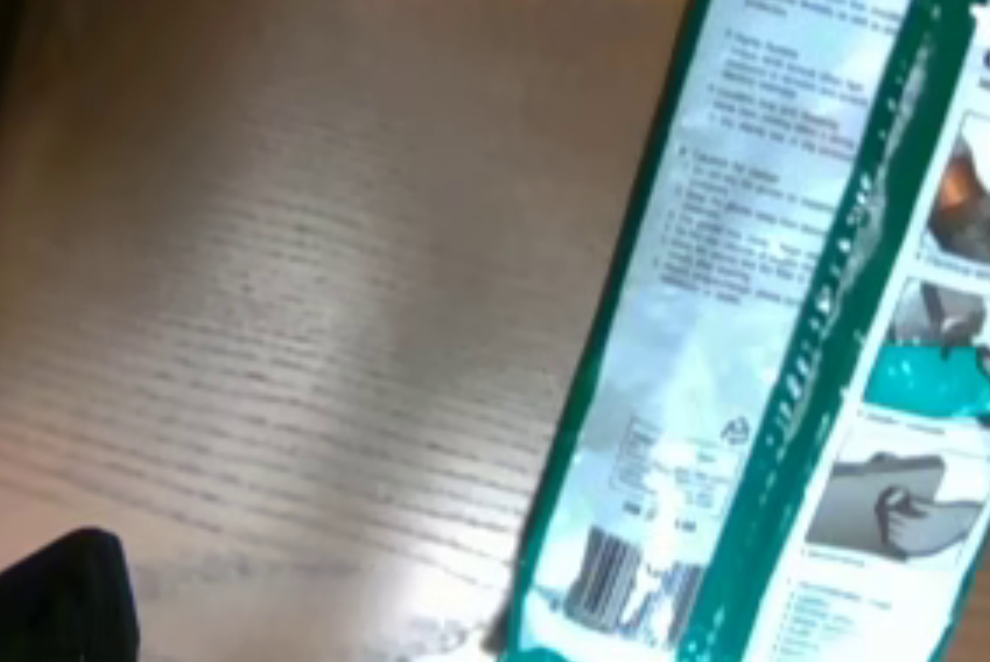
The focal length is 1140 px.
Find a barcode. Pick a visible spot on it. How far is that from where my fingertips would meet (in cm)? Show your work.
Where the fingertips would meet: at (579, 596), depth ≈ 9.5 cm
Barcode: at (627, 597), depth ≈ 34.1 cm
Forward = object depth − fingertip depth = 34.1 − 9.5 = 24.6 cm
Right of the fingertips ≈ 1.2 cm
Down from the fingertips ≈ 8.7 cm
Distance = √(forward² + right² + down²) = √(24.6² + 1.2² + 8.7²) = 26.1 cm
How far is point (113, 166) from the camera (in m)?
0.32
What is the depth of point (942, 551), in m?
0.34
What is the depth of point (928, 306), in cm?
32.0
